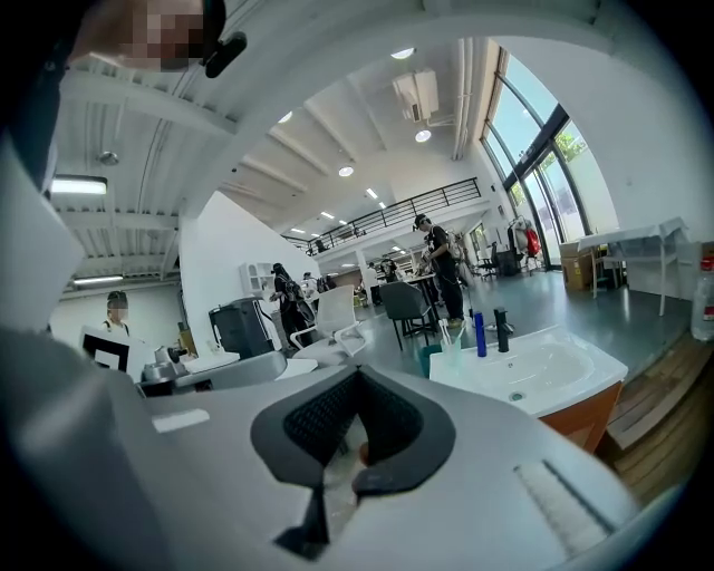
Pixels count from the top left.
- black faucet in frame: yes
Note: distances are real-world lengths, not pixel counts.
- the point at 443,313 → the point at 382,293 length: 151 cm
- pixel of the blue bottle: 479,335
